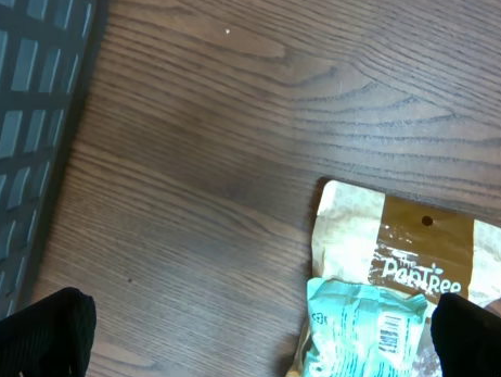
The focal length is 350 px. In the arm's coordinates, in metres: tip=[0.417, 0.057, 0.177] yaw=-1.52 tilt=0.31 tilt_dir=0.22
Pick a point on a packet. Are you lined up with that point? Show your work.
Packet: pixel (393, 243)
Where the gripper would land: (269, 192)
Error right in the picture ≈ 0.087 m
Error up in the picture ≈ -0.028 m
Picture right, in the arm's axes = (cos(yaw), sin(yaw)) = (cos(-1.52), sin(-1.52)) = (0.051, -0.999)
Picture up, in the arm's axes = (-sin(yaw), cos(yaw)) = (0.999, 0.051)
Move = error right × picture right + error up × picture up = 0.087 × (0.051, -0.999) + (-0.028) × (0.999, 0.051) = (-0.024, -0.088) m
Goal = tip + move = (0.417, 0.057) + (-0.024, -0.088) = (0.393, -0.031) m
Distance to move = √((-0.024)² + (-0.088)²) = 0.091 m
Lined up (within 0.02 m)? 0.091 ≥ 0.02, so no
